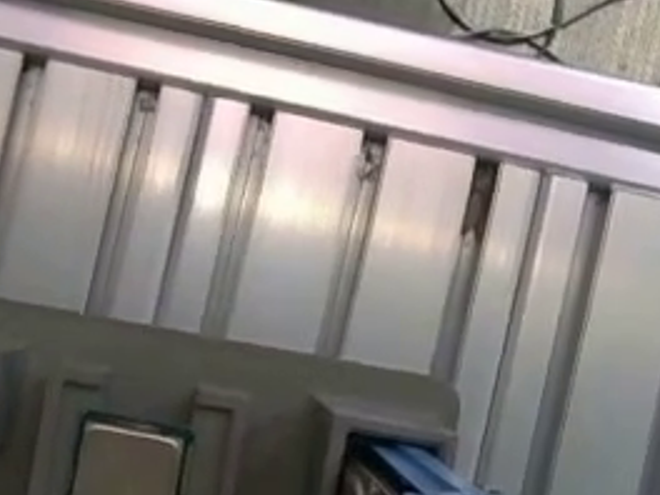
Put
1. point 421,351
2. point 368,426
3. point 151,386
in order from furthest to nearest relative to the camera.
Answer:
point 421,351 > point 151,386 > point 368,426

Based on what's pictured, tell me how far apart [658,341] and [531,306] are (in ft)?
0.152

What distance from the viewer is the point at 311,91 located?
0.348 metres

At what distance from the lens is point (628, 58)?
1.250 metres

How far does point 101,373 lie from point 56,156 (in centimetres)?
7.7

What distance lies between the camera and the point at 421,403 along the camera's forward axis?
0.333m

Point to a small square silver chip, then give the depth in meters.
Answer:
(121, 476), 0.309 meters

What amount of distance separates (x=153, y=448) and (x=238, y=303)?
58mm

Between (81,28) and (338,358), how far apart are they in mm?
144

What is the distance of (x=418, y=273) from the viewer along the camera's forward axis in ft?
1.133

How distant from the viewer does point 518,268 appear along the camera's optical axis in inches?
13.83

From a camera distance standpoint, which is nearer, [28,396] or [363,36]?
[28,396]

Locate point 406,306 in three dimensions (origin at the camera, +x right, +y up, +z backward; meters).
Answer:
(0.026, -0.020, -0.344)

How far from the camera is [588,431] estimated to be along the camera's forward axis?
34.9cm

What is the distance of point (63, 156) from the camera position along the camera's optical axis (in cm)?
33.3

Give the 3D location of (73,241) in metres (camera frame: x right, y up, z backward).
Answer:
(-0.087, 0.002, -0.332)

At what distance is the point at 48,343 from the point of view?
0.319 m

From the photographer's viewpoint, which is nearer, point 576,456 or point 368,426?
point 368,426
